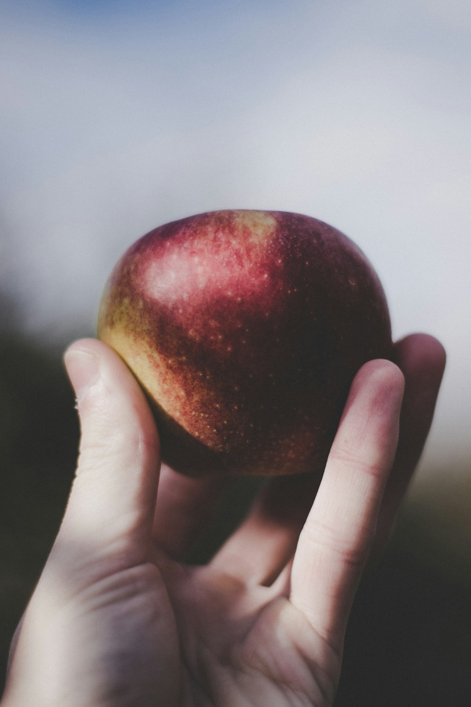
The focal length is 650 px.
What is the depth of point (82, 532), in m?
0.16
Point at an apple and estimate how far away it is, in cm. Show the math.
Position in the image: (246, 337)
Opposite edges: (128, 250), (342, 409)
Size in pixels = √((342 − 128)² + (409 − 250)²) = 267 px
True size ≈ 7.0 cm
Distance = focal length × true size / size in pixels = 650 × 7.0 / 267 = 17.0 cm
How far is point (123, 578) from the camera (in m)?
0.16
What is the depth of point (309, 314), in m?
0.17
